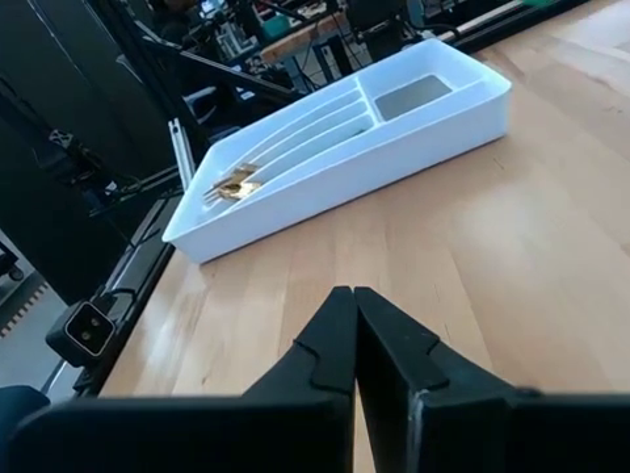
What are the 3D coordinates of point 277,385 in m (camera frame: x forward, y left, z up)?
(0.061, 0.005, -0.021)

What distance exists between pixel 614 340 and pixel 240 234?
35.6cm

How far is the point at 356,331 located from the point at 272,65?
213.7 cm

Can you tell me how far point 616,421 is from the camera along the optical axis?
0.115ft

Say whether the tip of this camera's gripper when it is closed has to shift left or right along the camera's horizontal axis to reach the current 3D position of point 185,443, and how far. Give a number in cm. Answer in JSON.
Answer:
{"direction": "left", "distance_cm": 2.1}

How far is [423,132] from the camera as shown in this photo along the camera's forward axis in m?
0.41

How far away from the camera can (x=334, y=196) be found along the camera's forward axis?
45.4 cm

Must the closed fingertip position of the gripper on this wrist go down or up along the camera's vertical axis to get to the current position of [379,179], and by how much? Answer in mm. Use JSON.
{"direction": "up", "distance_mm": 77}

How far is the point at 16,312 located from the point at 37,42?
1958mm

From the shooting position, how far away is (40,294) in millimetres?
3283

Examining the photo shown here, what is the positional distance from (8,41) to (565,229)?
3.52 metres

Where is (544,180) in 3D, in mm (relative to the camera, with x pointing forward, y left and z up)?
(337, -181, 44)

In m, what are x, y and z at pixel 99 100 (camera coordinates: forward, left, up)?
(3.356, 1.704, 1.073)

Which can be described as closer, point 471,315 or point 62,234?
point 471,315

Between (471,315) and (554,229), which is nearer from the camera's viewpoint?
(471,315)

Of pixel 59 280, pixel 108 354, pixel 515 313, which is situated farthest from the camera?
pixel 59 280

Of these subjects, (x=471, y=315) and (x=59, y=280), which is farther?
(x=59, y=280)

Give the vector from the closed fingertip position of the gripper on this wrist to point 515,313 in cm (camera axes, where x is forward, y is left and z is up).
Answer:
(14.5, -10.9, -2.7)

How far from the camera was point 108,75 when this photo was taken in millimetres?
3367

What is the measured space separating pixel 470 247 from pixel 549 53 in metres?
0.36

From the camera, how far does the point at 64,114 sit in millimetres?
3001

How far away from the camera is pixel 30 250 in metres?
2.40

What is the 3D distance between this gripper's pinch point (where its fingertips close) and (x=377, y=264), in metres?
0.24

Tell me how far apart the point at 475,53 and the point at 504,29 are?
5.7 cm

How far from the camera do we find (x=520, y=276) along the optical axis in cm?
27.4

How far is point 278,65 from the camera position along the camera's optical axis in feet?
6.79

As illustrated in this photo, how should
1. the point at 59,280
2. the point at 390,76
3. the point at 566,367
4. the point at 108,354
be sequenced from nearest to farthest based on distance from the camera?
the point at 566,367, the point at 108,354, the point at 390,76, the point at 59,280
